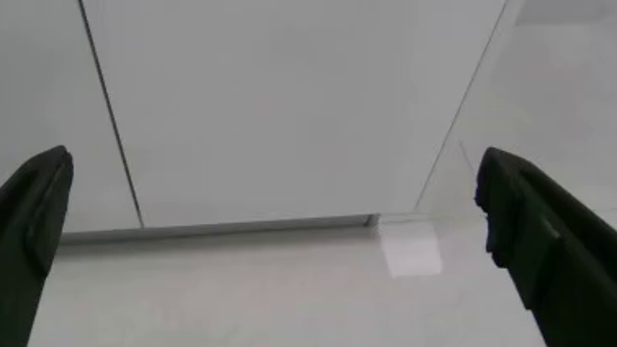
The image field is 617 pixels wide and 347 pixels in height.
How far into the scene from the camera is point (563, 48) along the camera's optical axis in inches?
48.55

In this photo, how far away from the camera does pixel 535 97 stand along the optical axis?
3.700 ft

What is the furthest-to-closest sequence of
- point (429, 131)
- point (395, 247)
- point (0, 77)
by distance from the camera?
point (395, 247)
point (429, 131)
point (0, 77)

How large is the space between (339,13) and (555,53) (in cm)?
88.7

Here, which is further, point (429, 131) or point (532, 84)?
point (532, 84)

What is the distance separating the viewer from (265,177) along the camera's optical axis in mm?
674

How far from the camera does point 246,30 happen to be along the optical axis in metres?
0.493

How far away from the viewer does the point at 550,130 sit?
107.5 centimetres

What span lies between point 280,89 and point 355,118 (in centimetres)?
10.0

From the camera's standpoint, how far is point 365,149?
2.153 ft

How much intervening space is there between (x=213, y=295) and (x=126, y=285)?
5.07 inches

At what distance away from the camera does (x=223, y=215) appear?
2.393ft

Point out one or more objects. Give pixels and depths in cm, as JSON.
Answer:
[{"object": "cabinet doors", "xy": [261, 30], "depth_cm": 49.5}]

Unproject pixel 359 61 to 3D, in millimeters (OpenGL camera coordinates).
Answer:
(49, 112, -545)

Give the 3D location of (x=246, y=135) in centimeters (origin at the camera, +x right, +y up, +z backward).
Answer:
(-7.3, 4.4, -60.5)

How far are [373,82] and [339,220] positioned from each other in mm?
328

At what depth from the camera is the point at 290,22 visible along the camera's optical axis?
1.620ft

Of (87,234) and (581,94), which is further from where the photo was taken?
(581,94)
